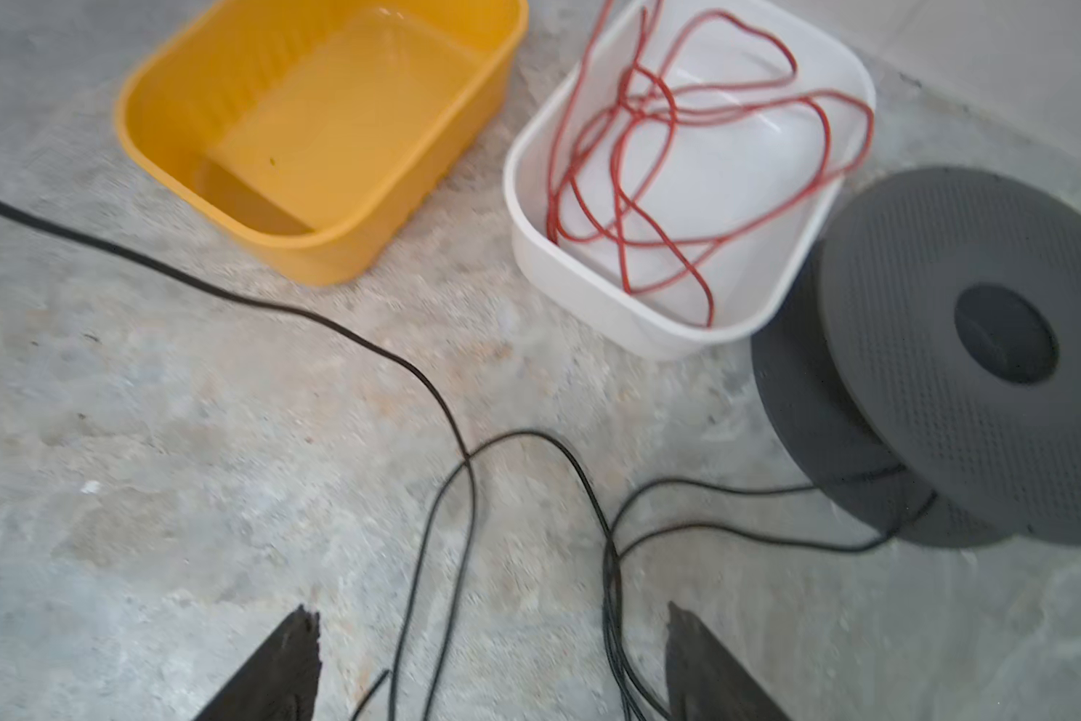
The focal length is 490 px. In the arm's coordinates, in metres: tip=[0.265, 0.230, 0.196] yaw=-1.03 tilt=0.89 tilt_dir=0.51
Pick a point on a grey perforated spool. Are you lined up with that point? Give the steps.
Grey perforated spool: pixel (1069, 456)
Where the gripper would land if lowered vertically: (469, 611)
Error right in the picture ≈ 0.283 m
Error up in the picture ≈ 0.062 m
Picture right, in the arm's axes = (cos(yaw), sin(yaw)) = (cos(-1.03), sin(-1.03)) = (0.515, -0.857)
Picture up, in the arm's axes = (-sin(yaw), cos(yaw)) = (0.857, 0.515)
Move = error right × picture right + error up × picture up = 0.283 × (0.515, -0.857) + 0.062 × (0.857, 0.515) = (0.199, -0.211) m
Goal = tip + move = (0.265, 0.230) + (0.199, -0.211) = (0.464, 0.019) m
Distance to move = √(0.199² + (-0.211)²) = 0.290 m
Lined up (within 0.02 m)? 0.290 ≥ 0.02, so no
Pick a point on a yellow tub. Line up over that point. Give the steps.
Yellow tub: pixel (304, 113)
Where the gripper would land if lowered vertically: (469, 611)
Error right in the picture ≈ -0.122 m
Error up in the picture ≈ 0.303 m
Picture right, in the arm's axes = (cos(yaw), sin(yaw)) = (cos(-1.03), sin(-1.03)) = (0.515, -0.857)
Picture up, in the arm's axes = (-sin(yaw), cos(yaw)) = (0.857, 0.515)
Move = error right × picture right + error up × picture up = -0.122 × (0.515, -0.857) + 0.303 × (0.857, 0.515) = (0.197, 0.261) m
Goal = tip + move = (0.265, 0.230) + (0.197, 0.261) = (0.462, 0.491) m
Distance to move = √(0.197² + 0.261²) = 0.327 m
Lined up to begin with (within 0.02 m)? 0.327 ≥ 0.02, so no
